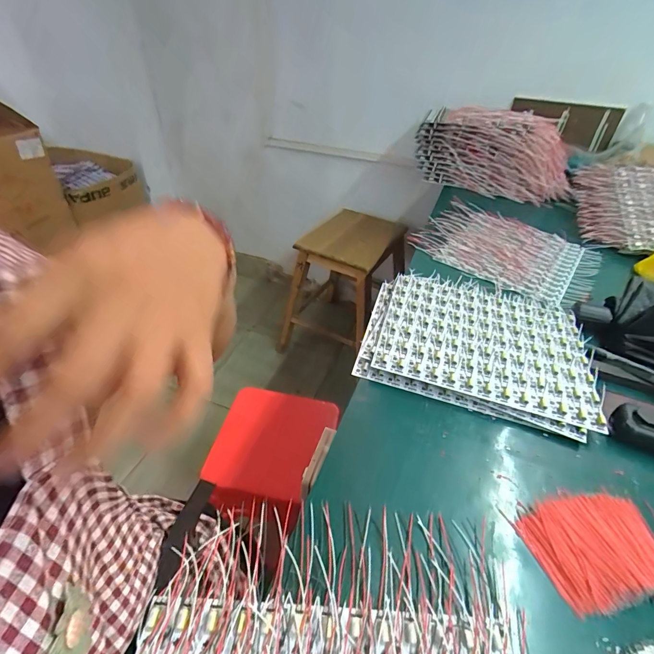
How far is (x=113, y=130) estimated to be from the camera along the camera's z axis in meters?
1.61

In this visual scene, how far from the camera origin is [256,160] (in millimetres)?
1511

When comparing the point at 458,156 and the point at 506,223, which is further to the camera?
the point at 458,156

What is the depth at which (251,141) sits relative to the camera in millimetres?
1440

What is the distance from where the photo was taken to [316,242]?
47.14 inches

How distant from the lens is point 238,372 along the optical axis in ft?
4.37

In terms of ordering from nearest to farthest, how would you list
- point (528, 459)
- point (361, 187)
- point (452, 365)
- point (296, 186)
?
point (528, 459) → point (452, 365) → point (361, 187) → point (296, 186)

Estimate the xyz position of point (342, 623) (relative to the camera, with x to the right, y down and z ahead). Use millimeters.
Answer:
(13, 238, 299)

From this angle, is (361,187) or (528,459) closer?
(528,459)

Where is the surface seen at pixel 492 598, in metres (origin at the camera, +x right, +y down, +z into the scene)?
(0.144, 0.235, 0.323)

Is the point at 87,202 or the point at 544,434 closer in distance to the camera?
the point at 544,434

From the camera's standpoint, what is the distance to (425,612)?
30.9 cm

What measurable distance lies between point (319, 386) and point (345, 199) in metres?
0.82

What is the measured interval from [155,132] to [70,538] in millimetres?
1794

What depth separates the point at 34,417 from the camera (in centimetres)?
17.5

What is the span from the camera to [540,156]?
930 mm

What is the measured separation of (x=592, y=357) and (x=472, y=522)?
1.088ft

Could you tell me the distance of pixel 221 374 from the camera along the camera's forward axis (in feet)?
4.21

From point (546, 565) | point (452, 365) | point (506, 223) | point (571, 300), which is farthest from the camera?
point (506, 223)

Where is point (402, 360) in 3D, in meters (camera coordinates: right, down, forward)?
(0.102, 0.045, 0.505)

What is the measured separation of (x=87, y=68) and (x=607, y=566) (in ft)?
6.86

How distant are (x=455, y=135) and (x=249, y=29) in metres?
0.74

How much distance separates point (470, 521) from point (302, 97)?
1201 millimetres
